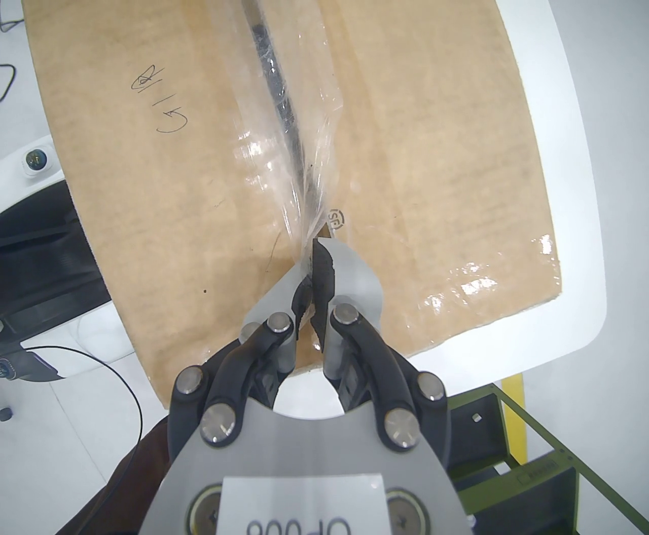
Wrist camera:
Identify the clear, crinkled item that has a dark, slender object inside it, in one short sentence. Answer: It is a clear plastic bag or wrapper.
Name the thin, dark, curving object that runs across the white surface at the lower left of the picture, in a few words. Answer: A black cable
Can you estimate how far the spot at (430, 132) is from point (477, 123)? Answer: about 27 mm
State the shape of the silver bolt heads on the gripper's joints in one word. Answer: Round
